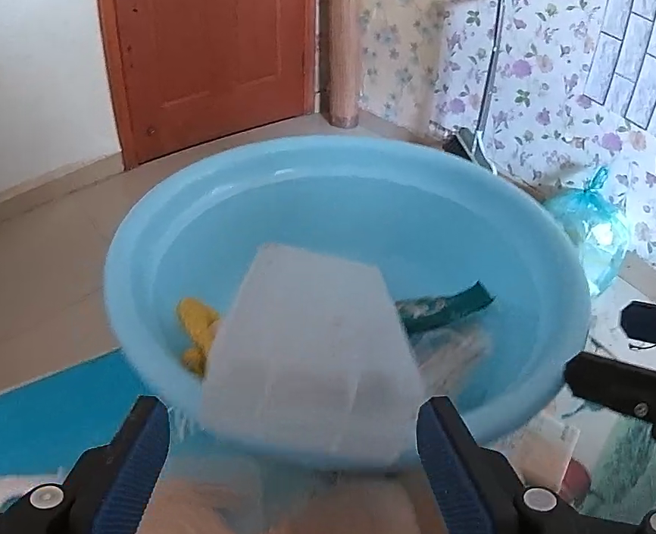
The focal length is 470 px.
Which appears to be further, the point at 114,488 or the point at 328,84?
the point at 328,84

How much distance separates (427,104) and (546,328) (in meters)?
1.55

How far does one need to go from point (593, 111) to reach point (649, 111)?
0.18 metres

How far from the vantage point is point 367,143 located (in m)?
0.33

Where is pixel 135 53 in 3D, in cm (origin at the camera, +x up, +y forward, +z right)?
(71.4, 133.4, -62.0)

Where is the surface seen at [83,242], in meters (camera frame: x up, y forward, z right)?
(0.077, 1.219, -0.704)

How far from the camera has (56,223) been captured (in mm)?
1281

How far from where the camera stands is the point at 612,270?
1.09 meters

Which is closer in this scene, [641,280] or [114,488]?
[114,488]

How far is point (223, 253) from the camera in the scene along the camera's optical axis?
0.29 meters

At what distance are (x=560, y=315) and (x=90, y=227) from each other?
136.0 centimetres

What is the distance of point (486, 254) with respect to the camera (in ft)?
0.95

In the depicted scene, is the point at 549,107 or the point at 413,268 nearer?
the point at 413,268

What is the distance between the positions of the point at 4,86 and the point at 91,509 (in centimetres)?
150.5

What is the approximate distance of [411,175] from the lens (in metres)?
0.32

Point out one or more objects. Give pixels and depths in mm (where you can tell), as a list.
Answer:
- green snack packet (439,303): 271 mm
- tan plush toy (348,527): 160 mm
- clear plastic box (310,353)
- round blue basin (553,262): 233 mm

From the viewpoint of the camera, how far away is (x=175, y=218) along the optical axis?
0.26 m

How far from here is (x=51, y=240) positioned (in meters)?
1.22
